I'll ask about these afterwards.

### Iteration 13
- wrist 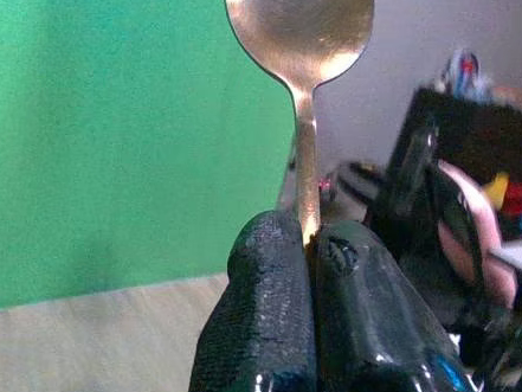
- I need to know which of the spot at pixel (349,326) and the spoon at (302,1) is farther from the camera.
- The spoon at (302,1).
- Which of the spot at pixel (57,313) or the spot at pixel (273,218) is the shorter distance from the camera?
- The spot at pixel (273,218).
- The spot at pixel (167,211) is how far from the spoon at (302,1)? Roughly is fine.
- 290 millimeters.

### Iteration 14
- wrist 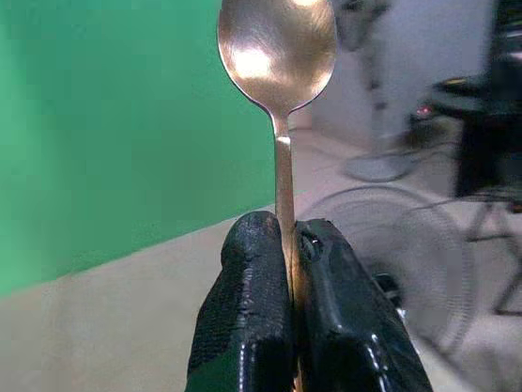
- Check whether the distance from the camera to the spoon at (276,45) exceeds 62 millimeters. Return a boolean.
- True
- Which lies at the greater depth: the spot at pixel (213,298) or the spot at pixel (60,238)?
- The spot at pixel (60,238).

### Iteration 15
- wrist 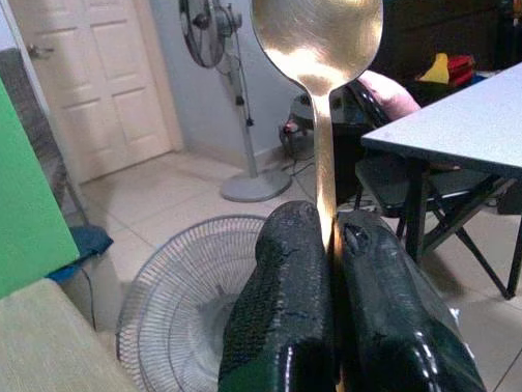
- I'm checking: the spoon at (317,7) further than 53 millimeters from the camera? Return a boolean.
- True
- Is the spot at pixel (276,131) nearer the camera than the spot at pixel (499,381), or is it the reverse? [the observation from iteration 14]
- The spot at pixel (276,131).
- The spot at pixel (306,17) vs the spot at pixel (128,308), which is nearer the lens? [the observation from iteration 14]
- The spot at pixel (306,17).
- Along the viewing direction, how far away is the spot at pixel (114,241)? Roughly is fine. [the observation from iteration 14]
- 376 millimeters.
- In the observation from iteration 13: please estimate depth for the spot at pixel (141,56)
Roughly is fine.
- 325 millimeters.
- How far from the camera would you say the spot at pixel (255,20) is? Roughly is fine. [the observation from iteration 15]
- 116 millimeters.
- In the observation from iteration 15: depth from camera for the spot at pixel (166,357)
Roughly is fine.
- 732 millimeters.
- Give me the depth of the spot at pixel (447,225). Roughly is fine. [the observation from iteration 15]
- 797 millimeters.
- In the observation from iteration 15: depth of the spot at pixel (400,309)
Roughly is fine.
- 59 millimeters.
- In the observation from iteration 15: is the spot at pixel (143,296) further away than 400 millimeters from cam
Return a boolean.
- True
